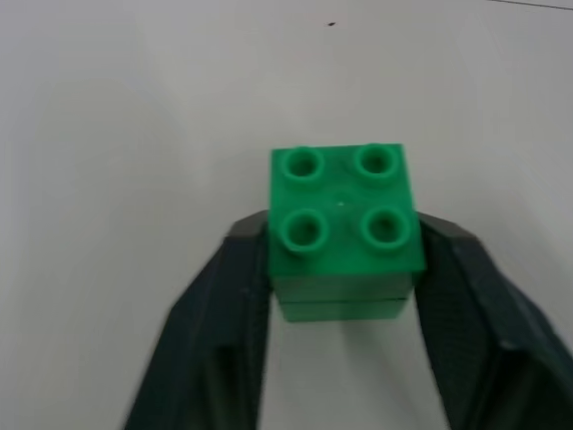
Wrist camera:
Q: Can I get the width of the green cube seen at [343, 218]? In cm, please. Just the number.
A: 3.2
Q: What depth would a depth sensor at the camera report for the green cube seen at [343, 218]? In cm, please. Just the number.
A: 8.4
